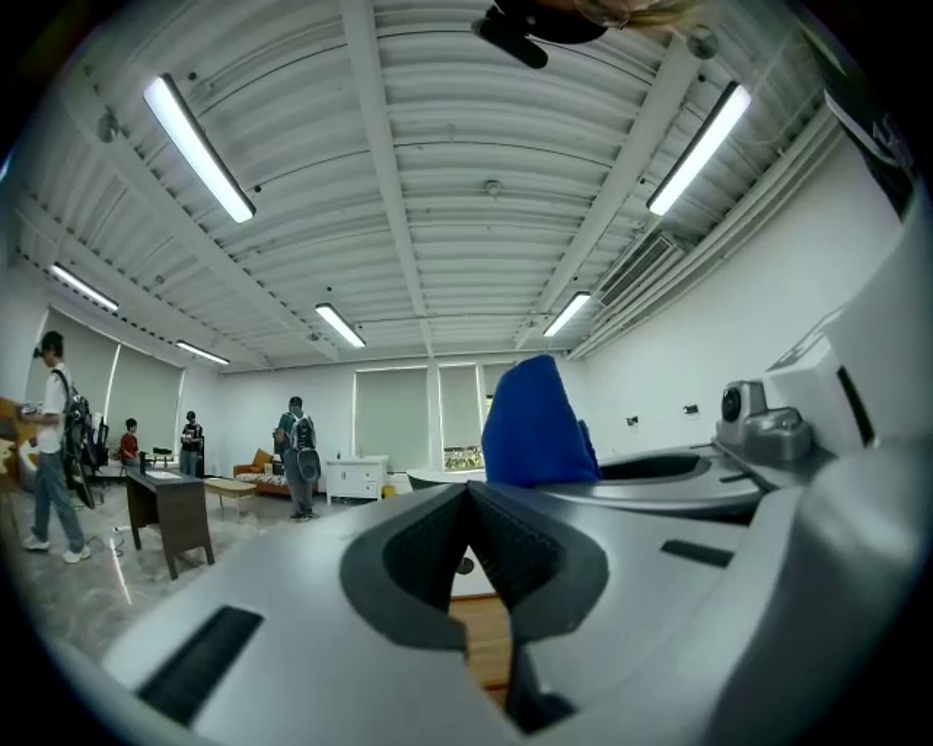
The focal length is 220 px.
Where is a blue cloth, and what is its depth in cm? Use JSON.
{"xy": [535, 442], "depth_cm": 10.4}
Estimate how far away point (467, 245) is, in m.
2.020
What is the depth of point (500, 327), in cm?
380.7
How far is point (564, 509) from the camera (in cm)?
6.4
